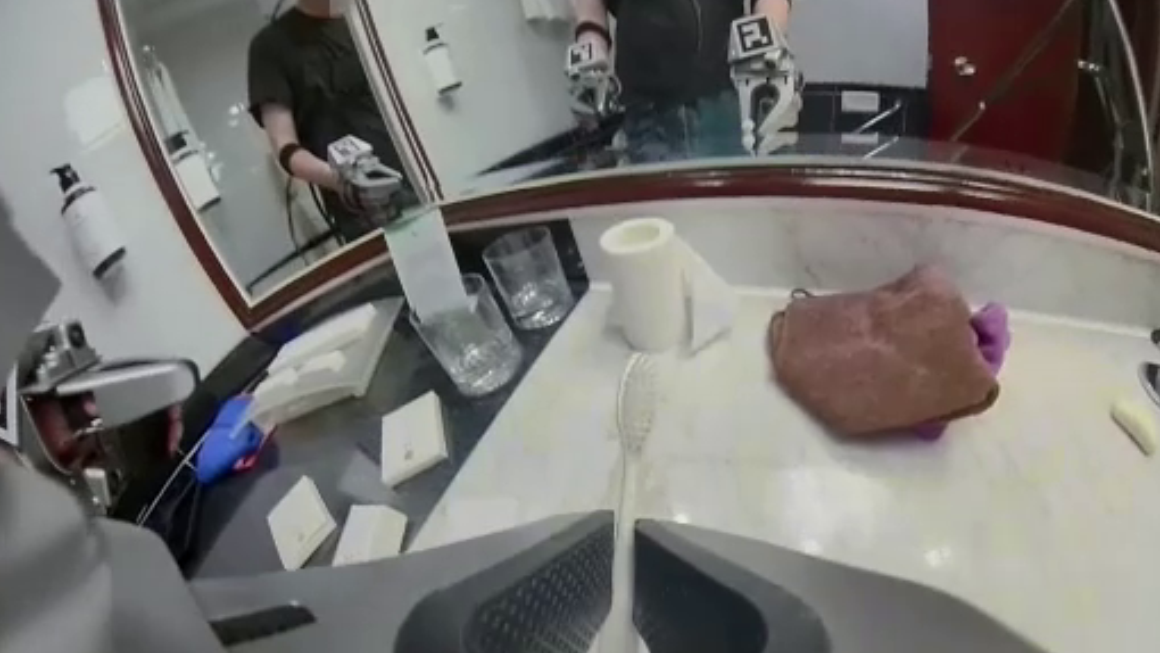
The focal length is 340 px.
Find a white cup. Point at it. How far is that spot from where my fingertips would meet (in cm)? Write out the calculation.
Where the fingertips would meet: pixel (605, 501), depth ~ 10.7 cm
White cup: pixel (640, 280), depth ~ 27.2 cm
Forward = object depth - fingertip depth = 27.2 - 10.7 = 16.5 cm
Right of the fingertips ~ 1.8 cm
Down from the fingertips ~ -10.0 cm
Straight-line distance = sqrt(forward**2 + right**2 + down**2) = sqrt(16.5**2 + 1.8**2 + (-10.0)**2) = 19.4 cm
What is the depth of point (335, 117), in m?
0.642
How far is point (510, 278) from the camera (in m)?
0.352
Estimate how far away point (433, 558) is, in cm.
6.6
